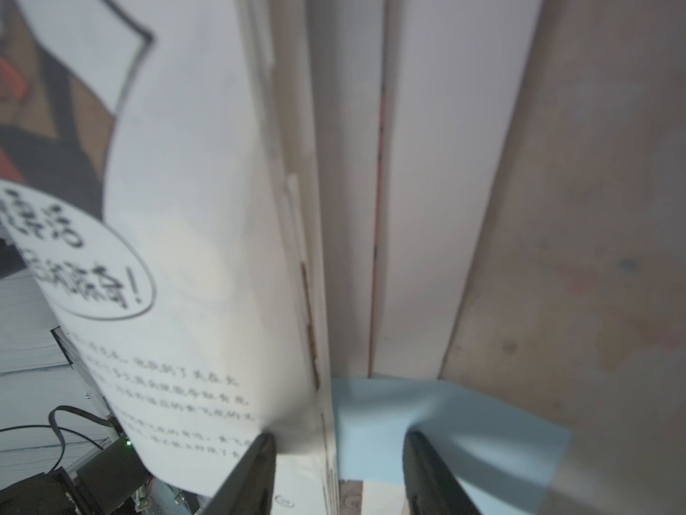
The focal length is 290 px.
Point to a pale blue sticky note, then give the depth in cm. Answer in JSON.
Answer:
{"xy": [465, 428], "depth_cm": 7.7}

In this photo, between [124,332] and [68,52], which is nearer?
[68,52]

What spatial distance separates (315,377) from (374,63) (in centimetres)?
6.4

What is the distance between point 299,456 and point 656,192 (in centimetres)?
9.9

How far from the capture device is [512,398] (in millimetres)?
71

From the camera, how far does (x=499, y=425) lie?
0.074 m

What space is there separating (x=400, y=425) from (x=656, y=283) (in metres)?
0.065

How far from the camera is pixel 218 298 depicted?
0.060 metres

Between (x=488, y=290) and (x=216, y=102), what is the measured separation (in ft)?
0.194

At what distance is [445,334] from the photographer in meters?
0.069

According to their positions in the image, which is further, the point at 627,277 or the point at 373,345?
the point at 373,345

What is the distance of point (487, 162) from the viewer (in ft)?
0.162

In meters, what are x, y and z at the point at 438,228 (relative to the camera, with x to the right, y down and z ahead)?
(0.019, -0.005, 0.058)

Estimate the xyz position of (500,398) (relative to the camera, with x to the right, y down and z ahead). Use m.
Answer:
(0.040, 0.033, 0.072)

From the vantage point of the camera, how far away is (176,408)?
81 mm

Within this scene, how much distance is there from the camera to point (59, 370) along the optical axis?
19.86 inches

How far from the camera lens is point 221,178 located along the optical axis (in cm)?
4.9
